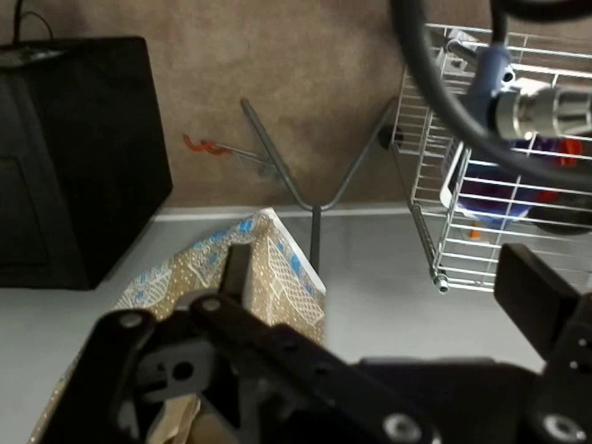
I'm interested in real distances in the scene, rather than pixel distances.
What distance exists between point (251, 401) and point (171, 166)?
6.061 feet

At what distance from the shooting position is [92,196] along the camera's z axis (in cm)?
126.6

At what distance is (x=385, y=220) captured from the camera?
1.763 m

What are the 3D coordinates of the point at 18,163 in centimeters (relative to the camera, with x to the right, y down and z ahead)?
(-67.2, -14.2, 109.2)

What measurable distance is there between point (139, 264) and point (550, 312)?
1608mm

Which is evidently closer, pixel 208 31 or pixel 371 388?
pixel 371 388

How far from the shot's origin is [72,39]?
5.310 feet

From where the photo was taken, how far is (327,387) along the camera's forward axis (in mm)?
81

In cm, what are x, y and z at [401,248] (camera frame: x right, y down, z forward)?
(36.5, 9.3, 157.4)

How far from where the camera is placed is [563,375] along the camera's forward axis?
0.084 m

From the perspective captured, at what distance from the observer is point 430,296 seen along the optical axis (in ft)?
4.364

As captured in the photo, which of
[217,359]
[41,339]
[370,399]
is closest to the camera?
[370,399]

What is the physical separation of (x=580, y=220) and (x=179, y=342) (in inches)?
43.83

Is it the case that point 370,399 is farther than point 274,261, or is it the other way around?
point 274,261

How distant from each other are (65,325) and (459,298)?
113.7cm

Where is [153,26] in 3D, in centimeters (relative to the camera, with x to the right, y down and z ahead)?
(-51.0, -69.8, 161.1)

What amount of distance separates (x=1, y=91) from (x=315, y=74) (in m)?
1.012

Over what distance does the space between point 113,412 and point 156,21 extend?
5.766 ft

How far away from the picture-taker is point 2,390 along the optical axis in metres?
1.083

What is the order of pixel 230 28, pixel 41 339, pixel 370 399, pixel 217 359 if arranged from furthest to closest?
pixel 230 28, pixel 41 339, pixel 217 359, pixel 370 399

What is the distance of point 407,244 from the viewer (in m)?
1.595

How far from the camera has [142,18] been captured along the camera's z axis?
1.601 m

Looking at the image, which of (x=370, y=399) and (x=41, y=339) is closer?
(x=370, y=399)
